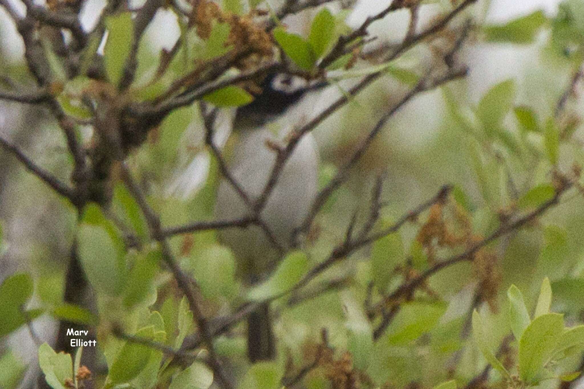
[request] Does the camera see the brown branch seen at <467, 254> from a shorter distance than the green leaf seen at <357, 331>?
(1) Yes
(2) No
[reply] 2
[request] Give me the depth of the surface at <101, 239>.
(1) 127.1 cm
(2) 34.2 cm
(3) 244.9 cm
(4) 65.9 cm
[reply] 2
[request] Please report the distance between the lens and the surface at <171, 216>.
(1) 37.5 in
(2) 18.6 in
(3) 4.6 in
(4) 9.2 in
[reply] 2
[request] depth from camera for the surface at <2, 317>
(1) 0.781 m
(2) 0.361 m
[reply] 2
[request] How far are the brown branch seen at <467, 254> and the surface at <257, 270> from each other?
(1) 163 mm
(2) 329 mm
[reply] 1
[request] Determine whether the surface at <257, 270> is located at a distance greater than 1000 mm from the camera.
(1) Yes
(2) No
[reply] 2
